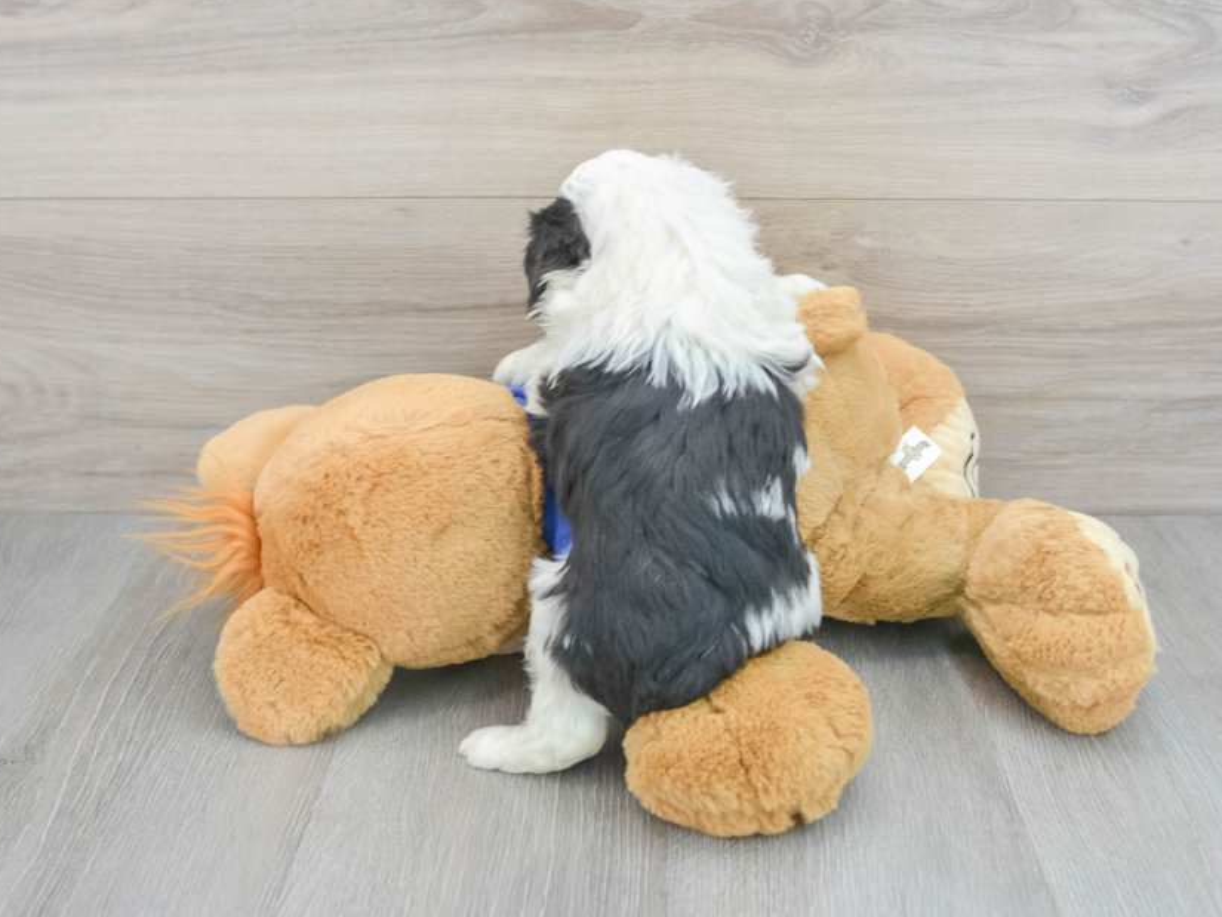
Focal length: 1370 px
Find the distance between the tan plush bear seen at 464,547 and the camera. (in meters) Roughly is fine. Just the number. 0.62
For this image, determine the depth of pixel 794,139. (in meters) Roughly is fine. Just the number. 0.72
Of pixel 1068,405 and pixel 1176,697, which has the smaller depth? pixel 1176,697
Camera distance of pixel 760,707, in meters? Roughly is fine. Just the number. 0.56
